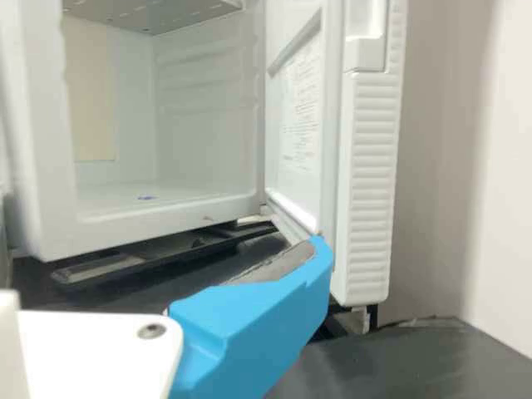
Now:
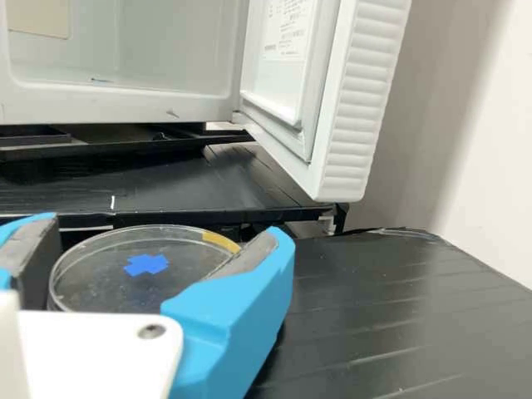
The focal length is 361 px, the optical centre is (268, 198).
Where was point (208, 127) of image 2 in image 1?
[239, 222]
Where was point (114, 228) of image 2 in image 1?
hidden
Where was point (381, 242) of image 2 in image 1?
[413, 336]
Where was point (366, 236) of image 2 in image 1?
[399, 331]
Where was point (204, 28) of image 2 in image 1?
[229, 139]
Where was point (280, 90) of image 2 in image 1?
[300, 196]
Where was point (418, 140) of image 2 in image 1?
[433, 227]
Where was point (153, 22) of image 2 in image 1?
[185, 137]
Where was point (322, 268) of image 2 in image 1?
[359, 373]
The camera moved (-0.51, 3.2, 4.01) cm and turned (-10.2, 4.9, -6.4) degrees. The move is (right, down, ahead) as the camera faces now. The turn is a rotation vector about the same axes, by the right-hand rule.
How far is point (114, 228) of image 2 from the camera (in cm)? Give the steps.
In image 1: hidden, so can't triangulate
Depth by eye ≈ 27.1 cm
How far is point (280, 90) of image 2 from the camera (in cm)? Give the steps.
In image 1: (300, 196)
Lens distortion: small
Without the rotation = (300, 196) rotated by (10.2, -4.9, 6.4) degrees = (273, 133)
Parallax in y = 133 − 90 = 43 px
Pixels from centre = 133 − 198 = -65 px
Depth = (focal length × move down − pixels from centre × move ahead) ÷ parallax = (361 × 3.2 − (-65) × 4.01) ÷ 43 = (1155.2 − (-260.65)) ÷ 43 = 1415.85 ÷ 43 = 32.9 cm
